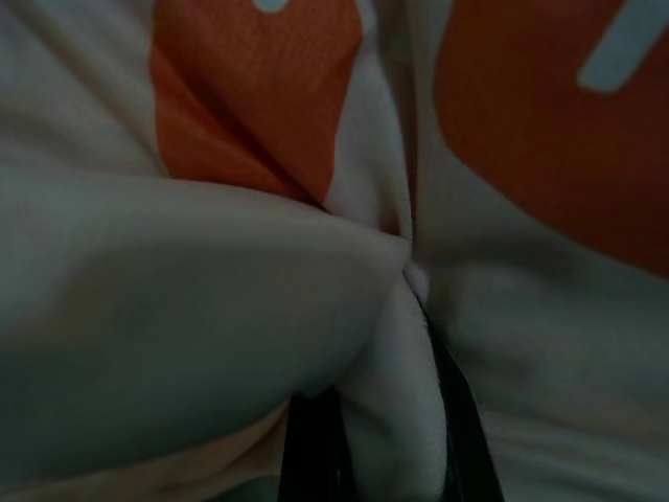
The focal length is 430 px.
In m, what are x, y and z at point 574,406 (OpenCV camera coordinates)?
(0.043, 0.029, 0.078)

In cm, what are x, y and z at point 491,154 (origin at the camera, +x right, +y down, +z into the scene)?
(2.2, -1.4, 6.1)

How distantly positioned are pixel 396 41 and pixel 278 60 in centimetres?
1.7

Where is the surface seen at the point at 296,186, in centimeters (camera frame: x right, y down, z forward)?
(-0.7, -1.0, 7.2)

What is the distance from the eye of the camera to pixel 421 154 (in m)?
0.07

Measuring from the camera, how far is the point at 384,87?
0.209ft

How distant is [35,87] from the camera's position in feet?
0.23

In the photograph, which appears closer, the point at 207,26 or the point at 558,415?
the point at 207,26

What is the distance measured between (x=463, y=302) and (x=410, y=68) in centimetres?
4.2

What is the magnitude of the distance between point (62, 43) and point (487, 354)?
89 mm

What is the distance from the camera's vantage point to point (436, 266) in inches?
3.10

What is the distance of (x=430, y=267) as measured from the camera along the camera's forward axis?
7.9 cm

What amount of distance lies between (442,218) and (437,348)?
0.092 feet

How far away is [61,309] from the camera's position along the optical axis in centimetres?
6.1

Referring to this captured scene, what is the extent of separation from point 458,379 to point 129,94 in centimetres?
7.5

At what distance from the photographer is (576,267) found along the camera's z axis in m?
0.07

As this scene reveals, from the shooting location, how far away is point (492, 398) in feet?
0.28

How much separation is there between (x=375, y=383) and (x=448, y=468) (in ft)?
0.05

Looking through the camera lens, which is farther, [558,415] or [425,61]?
[558,415]

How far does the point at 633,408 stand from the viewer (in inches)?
2.95
